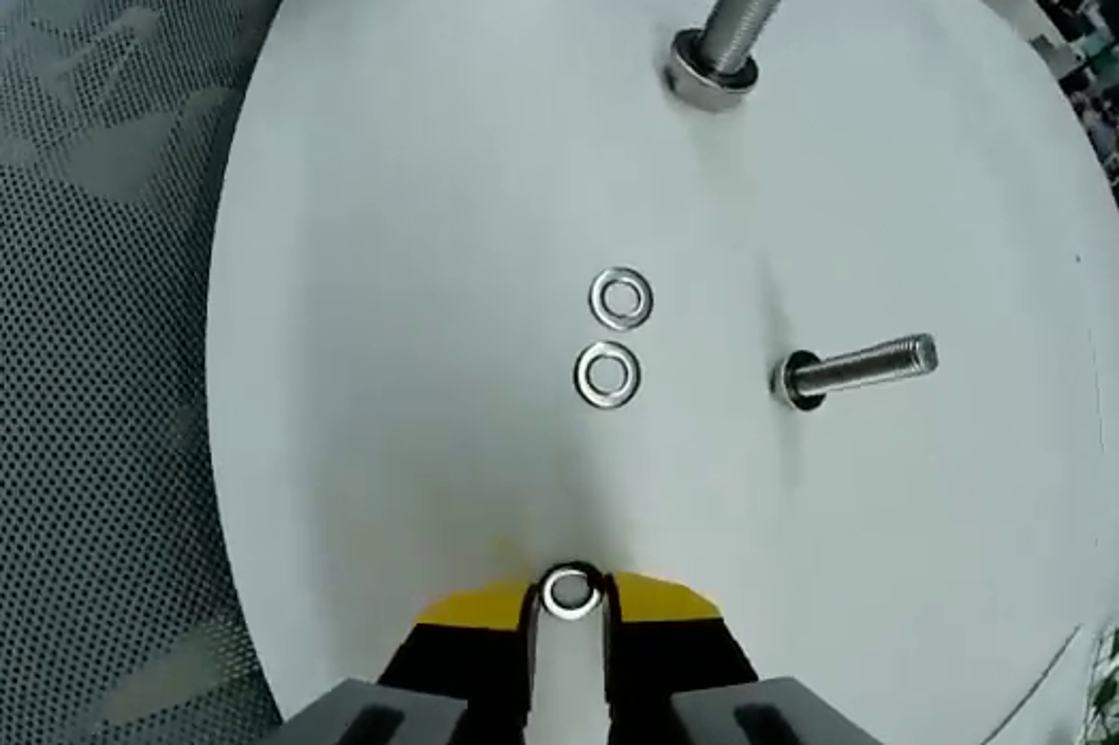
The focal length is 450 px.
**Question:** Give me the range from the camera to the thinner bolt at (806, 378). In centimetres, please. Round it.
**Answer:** 12 centimetres

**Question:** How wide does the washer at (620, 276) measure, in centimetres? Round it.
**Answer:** 2 centimetres

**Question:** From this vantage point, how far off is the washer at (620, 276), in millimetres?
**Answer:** 137 millimetres

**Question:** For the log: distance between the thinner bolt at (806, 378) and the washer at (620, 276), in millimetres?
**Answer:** 66 millimetres

